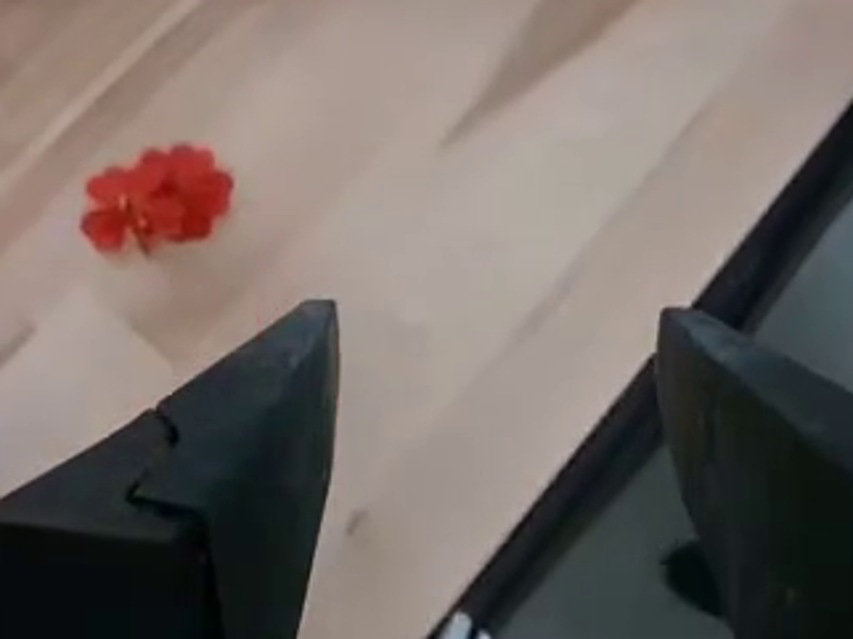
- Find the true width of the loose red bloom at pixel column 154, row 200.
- 3.6 cm
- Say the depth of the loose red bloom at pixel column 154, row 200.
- 30.8 cm
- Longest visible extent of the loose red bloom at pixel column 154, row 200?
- 5.5 cm
